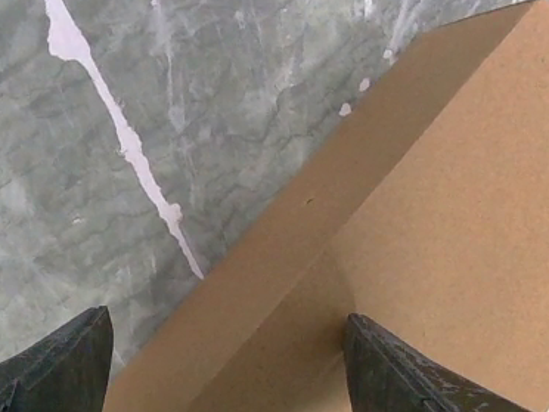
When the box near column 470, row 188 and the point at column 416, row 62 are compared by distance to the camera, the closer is the box near column 470, row 188.
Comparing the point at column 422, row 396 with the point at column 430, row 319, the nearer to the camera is the point at column 422, row 396.
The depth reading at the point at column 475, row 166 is 15.6 cm.
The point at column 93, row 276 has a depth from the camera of 17.5 cm.
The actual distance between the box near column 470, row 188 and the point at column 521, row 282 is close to 3.3 cm.
